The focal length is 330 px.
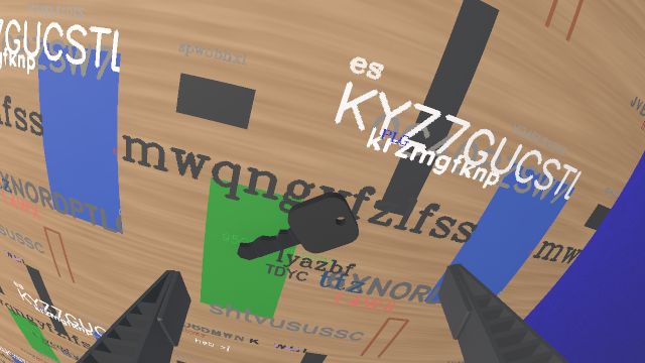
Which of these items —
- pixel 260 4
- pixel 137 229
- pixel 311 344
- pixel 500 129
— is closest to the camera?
pixel 260 4

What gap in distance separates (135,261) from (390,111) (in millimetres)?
136

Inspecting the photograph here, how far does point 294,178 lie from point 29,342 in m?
0.344

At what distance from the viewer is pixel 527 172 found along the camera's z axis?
4.67 inches

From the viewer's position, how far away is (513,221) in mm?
131

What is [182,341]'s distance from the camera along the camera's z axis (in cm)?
17.9

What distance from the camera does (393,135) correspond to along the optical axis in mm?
111

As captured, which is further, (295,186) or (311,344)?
(311,344)

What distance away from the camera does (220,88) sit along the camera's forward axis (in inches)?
4.04

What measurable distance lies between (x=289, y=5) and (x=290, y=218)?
75mm

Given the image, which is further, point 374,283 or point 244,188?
point 374,283

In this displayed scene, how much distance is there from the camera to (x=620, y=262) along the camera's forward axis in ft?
3.400

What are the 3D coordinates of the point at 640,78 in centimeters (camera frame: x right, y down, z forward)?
(14.0, -4.5, 9.4)

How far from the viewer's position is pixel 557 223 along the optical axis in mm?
133

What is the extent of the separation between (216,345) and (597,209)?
0.227 m

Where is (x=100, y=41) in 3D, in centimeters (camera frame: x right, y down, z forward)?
(-7.8, -4.9, 9.2)

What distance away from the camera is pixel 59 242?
0.140m

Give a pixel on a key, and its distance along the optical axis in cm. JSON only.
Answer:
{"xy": [309, 228], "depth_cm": 12.7}
